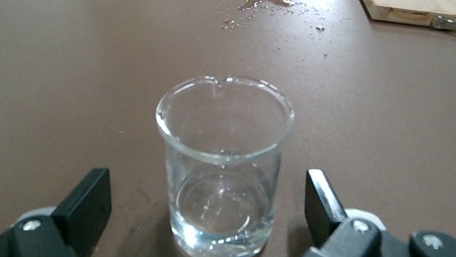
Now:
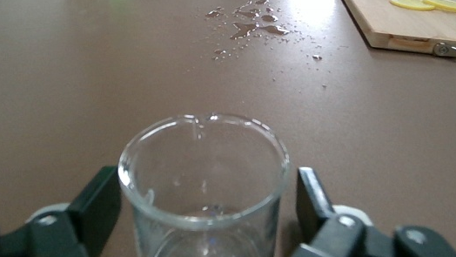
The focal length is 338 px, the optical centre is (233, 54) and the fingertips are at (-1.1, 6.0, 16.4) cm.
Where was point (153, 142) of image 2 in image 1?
[181, 98]
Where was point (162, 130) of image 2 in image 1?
[188, 88]
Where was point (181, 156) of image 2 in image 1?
[202, 111]
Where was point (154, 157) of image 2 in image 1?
[181, 110]
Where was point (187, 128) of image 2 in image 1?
[208, 87]
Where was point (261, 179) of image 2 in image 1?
[269, 132]
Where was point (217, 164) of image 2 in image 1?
[232, 118]
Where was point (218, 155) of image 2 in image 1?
[233, 111]
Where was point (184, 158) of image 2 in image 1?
[205, 112]
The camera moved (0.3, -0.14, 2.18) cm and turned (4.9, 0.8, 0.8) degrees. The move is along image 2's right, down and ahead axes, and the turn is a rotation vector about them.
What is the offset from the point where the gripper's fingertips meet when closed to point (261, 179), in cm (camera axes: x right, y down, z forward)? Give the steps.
Match in image 1: (269, 132)
Lens distortion: small, but the point shifts too little to triangulate reliably
Depth ≈ 15.1 cm
Right of the camera = (x - centre x) × depth / focal length = (261 - 233) × 15.1 / 338 = 1.3 cm
Down from the camera = (y - centre y) × depth / focal length = (179 - 54) × 15.1 / 338 = 5.6 cm
Offset = (right, down, depth) - fingertips = (1.3, 5.6, 15.1) - (-1.1, 6.0, 16.4) = (2.4, -0.4, -1.3) cm
Is that point where the fingertips would close? maybe
